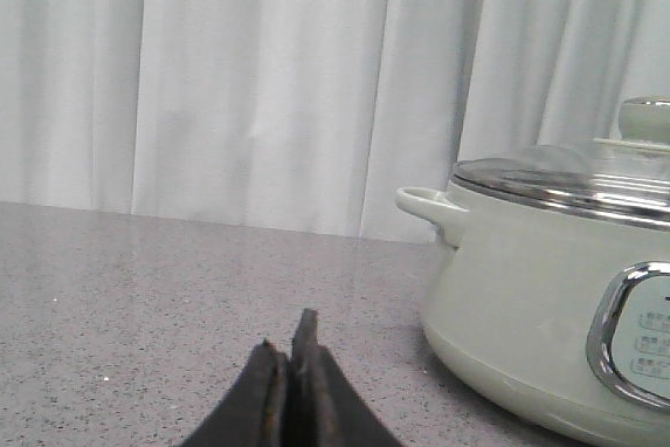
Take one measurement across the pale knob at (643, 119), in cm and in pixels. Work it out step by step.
Physical span: about 2.7 cm
Opposite edges: (643, 97), (643, 142)
Apparent span = 142 - 97 = 45 px
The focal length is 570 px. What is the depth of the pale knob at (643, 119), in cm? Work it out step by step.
Depth = focal length * physical span / apparent span = 570 * 2.7 / 45 = 34.2 cm
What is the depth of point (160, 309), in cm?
46.9
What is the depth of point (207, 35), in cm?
72.1
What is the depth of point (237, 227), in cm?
78.7
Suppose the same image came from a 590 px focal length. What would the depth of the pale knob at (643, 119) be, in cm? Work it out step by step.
Depth = focal length * physical span / apparent span = 590 * 2.7 / 45 = 35.4 cm
